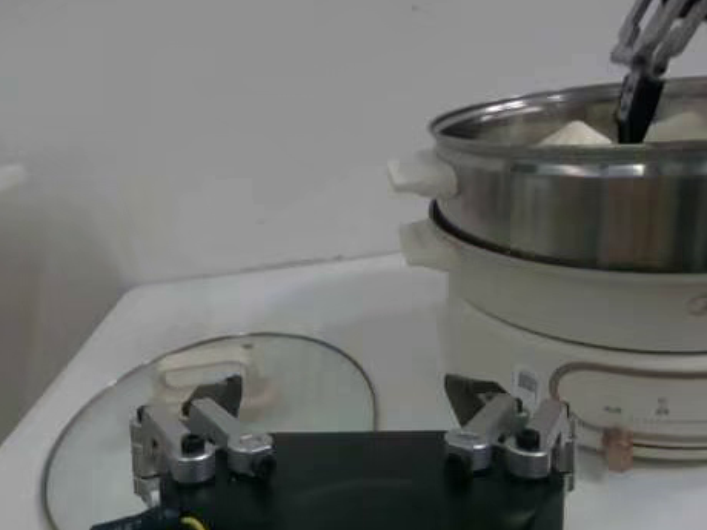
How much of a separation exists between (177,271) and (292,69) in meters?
0.33

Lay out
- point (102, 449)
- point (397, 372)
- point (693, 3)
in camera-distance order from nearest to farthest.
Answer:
point (693, 3), point (102, 449), point (397, 372)

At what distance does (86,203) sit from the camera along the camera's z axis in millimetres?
685

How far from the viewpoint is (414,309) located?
59.0cm

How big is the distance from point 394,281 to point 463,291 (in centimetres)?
26.4

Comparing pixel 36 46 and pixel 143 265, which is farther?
pixel 143 265

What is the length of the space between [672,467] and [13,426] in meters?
0.93

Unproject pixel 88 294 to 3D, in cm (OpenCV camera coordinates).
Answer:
(-40.2, 4.4, 73.6)

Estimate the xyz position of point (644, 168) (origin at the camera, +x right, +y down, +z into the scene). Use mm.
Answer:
(153, -51, 275)

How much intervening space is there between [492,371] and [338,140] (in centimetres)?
39.8

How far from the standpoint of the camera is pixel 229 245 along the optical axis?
0.72 meters

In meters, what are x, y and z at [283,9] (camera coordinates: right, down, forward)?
(-0.087, -0.313, 0.614)

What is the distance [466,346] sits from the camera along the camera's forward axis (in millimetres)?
421

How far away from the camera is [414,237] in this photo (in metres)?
0.43

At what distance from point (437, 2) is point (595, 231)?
0.44m

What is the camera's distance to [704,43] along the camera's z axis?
674 mm

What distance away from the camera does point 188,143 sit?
666mm

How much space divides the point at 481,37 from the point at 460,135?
25.4 cm

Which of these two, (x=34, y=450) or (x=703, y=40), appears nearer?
(x=34, y=450)

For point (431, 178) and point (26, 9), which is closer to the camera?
point (431, 178)

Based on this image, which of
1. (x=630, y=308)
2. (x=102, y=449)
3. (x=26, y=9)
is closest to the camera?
(x=630, y=308)

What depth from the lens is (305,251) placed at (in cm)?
73.7

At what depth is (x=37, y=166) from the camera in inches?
26.02
